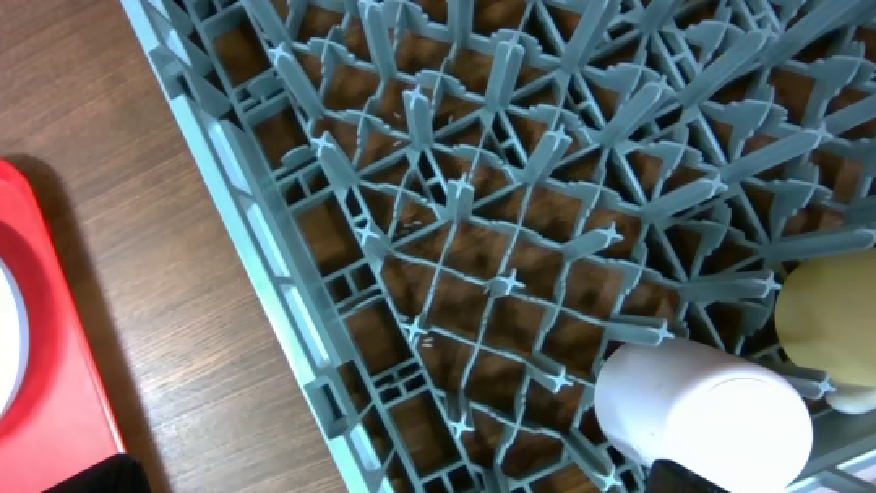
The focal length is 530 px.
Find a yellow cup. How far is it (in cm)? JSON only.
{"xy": [849, 317], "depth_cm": 24.9}
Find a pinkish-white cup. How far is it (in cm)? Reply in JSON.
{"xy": [704, 414], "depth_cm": 21.5}
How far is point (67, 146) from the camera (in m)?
0.38
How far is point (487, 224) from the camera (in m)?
0.33
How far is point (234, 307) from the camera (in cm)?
36.5
